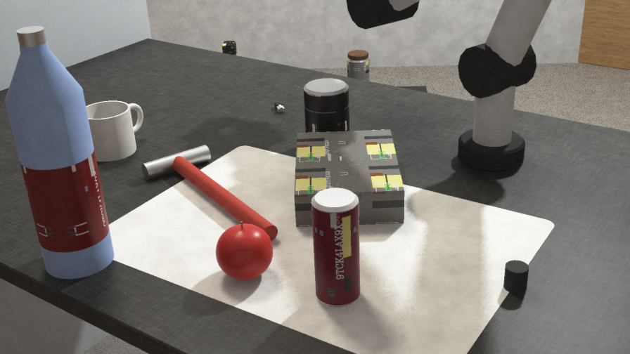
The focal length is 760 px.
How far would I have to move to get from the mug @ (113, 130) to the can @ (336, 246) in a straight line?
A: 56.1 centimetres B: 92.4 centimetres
A: 56.1 centimetres

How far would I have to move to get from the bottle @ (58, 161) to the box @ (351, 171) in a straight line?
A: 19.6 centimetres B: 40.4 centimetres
B: 40.4 centimetres

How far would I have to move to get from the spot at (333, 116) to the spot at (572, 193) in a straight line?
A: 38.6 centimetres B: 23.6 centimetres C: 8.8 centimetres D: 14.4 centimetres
A: 38.6 centimetres

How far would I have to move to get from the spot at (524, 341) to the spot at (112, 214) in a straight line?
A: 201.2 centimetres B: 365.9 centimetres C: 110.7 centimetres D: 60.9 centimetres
D: 60.9 centimetres

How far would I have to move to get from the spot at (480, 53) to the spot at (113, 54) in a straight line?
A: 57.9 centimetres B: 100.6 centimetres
B: 100.6 centimetres

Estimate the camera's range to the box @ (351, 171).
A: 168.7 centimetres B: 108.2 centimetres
B: 108.2 centimetres

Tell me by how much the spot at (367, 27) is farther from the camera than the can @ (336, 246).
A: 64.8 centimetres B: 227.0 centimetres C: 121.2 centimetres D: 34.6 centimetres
D: 34.6 centimetres

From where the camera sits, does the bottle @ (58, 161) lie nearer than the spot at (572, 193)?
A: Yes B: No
A: Yes

